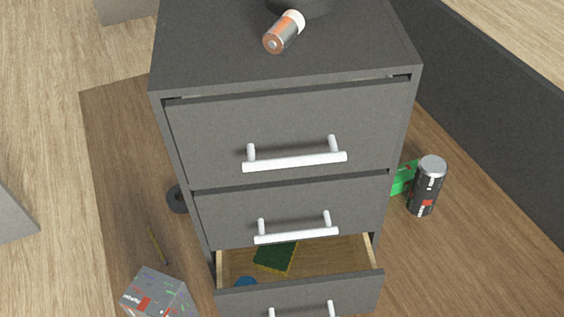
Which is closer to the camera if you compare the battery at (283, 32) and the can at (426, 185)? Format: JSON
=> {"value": "battery"}
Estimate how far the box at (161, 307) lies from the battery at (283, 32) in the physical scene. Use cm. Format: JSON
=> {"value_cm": 41.0}
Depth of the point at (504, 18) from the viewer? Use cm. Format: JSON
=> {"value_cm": 254.7}
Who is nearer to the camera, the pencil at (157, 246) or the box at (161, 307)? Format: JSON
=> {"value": "box"}
